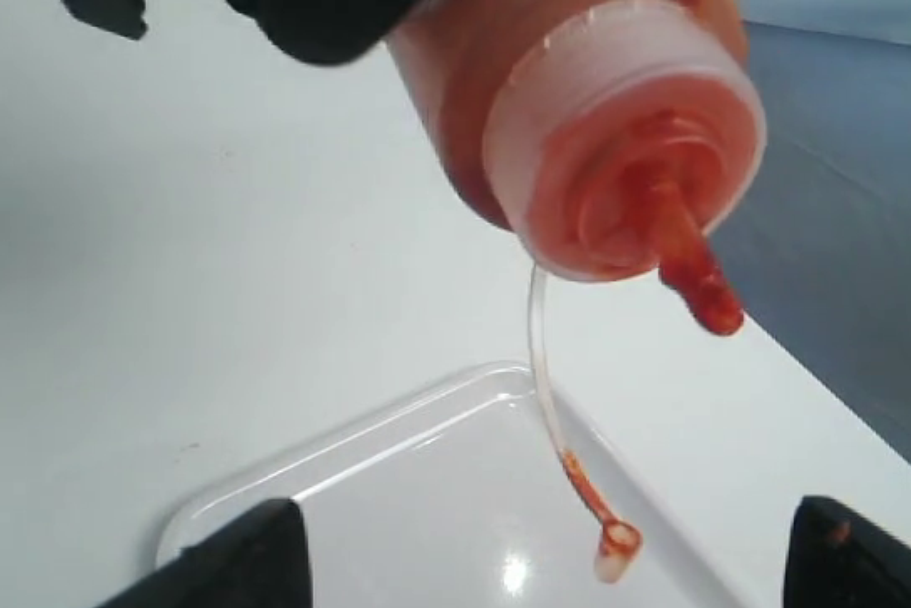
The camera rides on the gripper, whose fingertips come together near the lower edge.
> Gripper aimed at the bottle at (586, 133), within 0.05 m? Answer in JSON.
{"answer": false}
